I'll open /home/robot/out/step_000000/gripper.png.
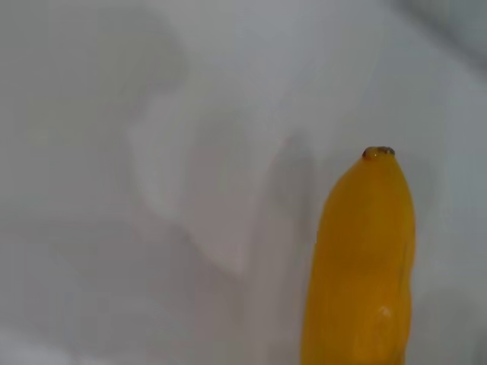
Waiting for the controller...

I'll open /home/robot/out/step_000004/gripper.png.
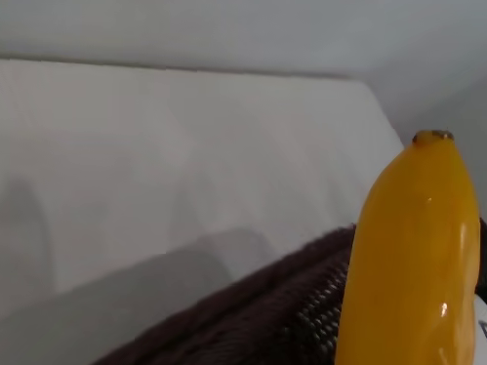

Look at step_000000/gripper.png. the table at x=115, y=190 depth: 0.214 meters.
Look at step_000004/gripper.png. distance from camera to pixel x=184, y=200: 0.518 meters.
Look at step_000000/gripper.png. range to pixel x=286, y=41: 0.277 meters.
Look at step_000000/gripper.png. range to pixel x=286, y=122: 0.270 meters.
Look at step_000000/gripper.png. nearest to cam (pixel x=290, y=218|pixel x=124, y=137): Pixel x=124, y=137.
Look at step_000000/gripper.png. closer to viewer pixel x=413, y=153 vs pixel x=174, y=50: Pixel x=174, y=50.
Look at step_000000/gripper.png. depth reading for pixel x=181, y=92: 0.237 meters.
